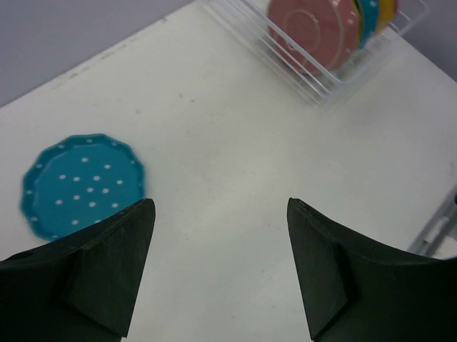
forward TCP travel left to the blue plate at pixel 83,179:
0.21 metres
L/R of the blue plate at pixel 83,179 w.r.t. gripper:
left
